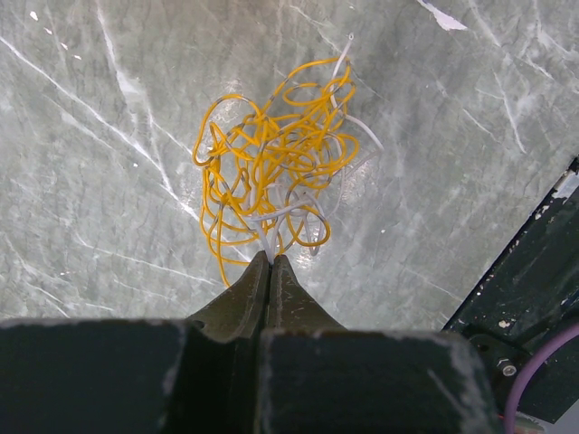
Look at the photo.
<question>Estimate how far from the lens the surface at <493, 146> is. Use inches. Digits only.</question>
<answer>8.5</answer>
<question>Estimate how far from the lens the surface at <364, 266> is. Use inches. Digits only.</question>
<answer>9.6</answer>
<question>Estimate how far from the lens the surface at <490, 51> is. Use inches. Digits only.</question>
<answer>7.8</answer>
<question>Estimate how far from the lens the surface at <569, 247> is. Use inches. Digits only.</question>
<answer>9.3</answer>
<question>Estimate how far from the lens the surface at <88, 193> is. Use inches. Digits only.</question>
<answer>9.1</answer>
